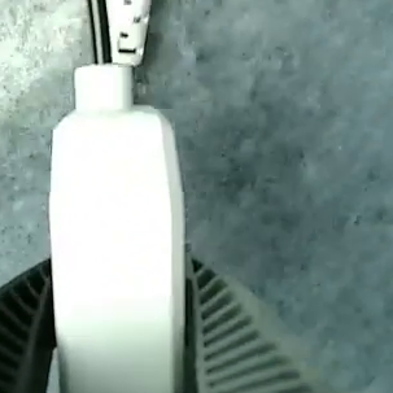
- viewer distance to the surface at column 97, row 361 (inches): 4.2
- the grey bench @ column 372, row 140 depth estimate (inches): 6.2
- depth to the surface at column 321, row 126 (inches): 6.1
- depth to the surface at column 240, row 345 (inches): 3.9
- distance from camera to the surface at column 16, row 166 (inches): 5.9
- the grey bench @ column 372, row 140 → the surface at column 13, row 210 length (inches): 3.8
